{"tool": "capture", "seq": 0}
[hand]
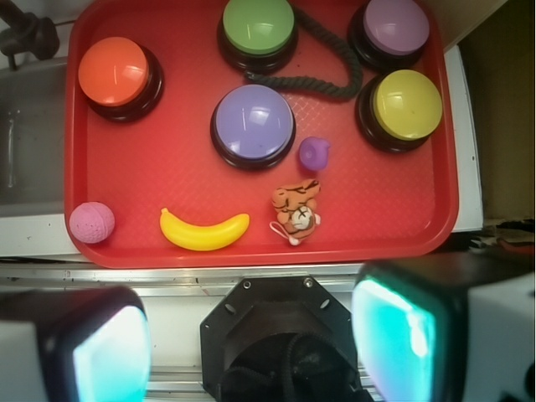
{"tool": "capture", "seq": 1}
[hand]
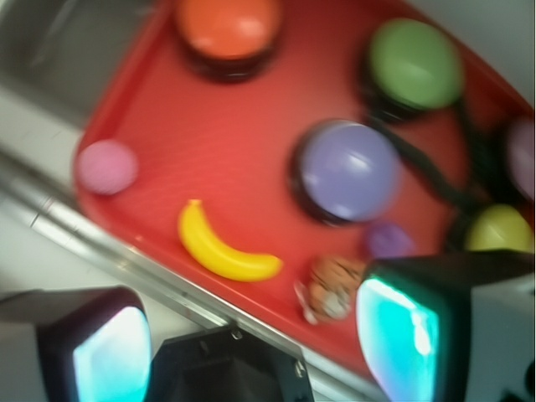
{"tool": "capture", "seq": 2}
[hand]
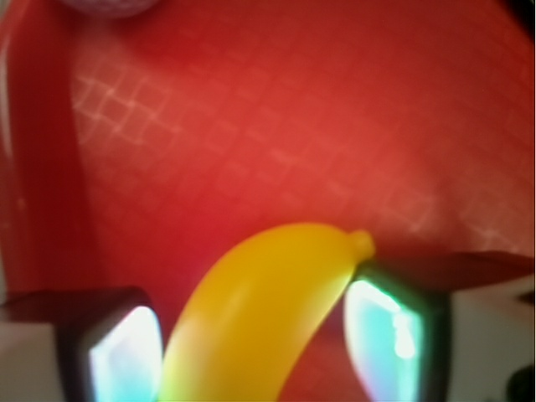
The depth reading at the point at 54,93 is 0.083 meters.
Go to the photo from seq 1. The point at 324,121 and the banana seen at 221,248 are 0.147 meters apart.
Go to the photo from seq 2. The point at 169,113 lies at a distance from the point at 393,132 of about 0.068 meters.
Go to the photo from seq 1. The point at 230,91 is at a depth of 0.247 meters.
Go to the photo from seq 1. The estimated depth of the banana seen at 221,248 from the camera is 0.227 meters.
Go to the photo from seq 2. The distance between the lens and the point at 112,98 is 0.086 meters.
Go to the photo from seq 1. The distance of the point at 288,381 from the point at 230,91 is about 0.256 meters.
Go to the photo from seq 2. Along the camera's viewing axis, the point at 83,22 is 0.082 meters out.
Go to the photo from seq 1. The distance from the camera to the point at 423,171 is 0.260 meters.
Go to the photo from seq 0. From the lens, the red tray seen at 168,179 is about 0.299 meters away.
